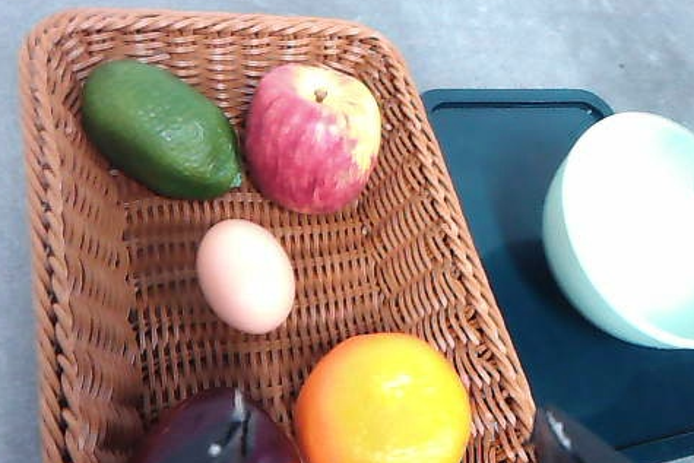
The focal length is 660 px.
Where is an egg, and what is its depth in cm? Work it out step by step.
Position in the image: (243, 263)
Edge pixels: (212, 226), (278, 324)
Apparent span = √((278 − 212)² + (324 − 226)²) = 118 px
Physical span ≈ 5.8 cm
Depth = focal length × physical span ÷ apparent span = 660 × 5.8 ÷ 118 = 32.4 cm
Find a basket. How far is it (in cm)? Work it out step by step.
Position in the image: (133, 342)
Edge pixels: (37, 323), (492, 296)
Apparent span = √((492 − 37)² + (323 − 296)²) = 456 px
Physical span ≈ 19.8 cm
Depth = focal length × physical span ÷ apparent span = 660 × 19.8 ÷ 456 = 28.7 cm
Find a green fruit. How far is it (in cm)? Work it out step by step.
Position in the image: (149, 123)
Edge pixels: (133, 177), (192, 88)
Apparent span = √((192 − 133)² + (177 − 88)²) = 107 px
Physical span ≈ 5.5 cm
Depth = focal length × physical span ÷ apparent span = 660 × 5.5 ÷ 107 = 33.9 cm
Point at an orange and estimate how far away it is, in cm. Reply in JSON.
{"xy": [383, 415], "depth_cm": 27.4}
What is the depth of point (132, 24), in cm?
34.1
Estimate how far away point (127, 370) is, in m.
0.303
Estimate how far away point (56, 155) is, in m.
0.293
